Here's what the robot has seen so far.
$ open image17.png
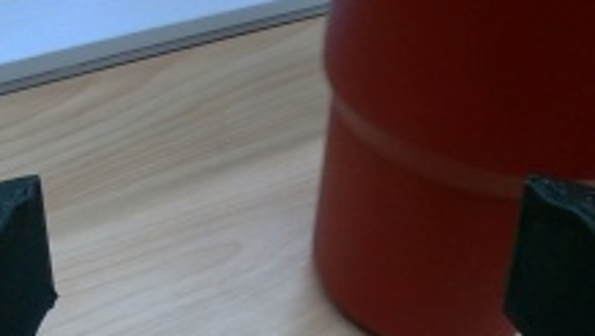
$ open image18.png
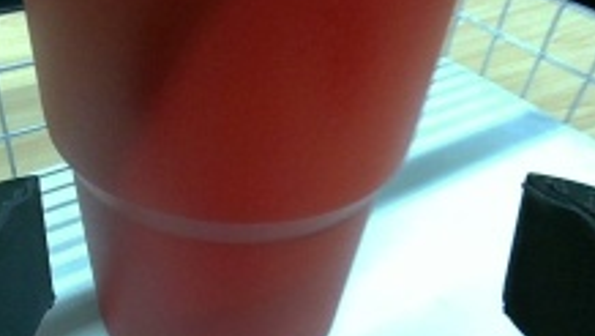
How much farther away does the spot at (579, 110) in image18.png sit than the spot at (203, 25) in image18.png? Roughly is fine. 26 centimetres more distance.
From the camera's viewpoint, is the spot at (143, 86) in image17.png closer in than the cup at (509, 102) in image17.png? No.
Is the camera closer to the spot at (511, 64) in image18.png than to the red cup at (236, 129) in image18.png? No.
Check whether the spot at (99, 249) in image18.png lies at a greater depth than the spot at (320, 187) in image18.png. Yes.
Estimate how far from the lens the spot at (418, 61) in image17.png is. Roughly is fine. Estimated at 12 centimetres.
